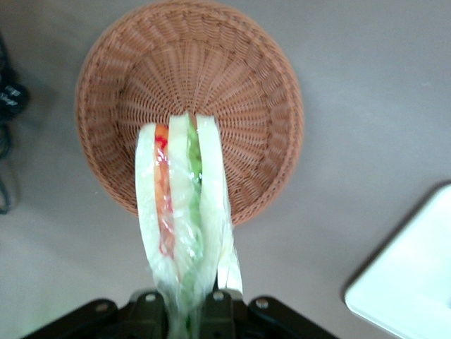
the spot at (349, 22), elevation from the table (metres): 0.000
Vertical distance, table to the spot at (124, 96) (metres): 0.017
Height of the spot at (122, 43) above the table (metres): 0.044
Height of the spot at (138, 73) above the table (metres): 0.017
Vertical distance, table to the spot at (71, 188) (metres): 0.000
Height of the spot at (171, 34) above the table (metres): 0.028
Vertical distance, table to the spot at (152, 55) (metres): 0.019
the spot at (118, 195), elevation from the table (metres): 0.054
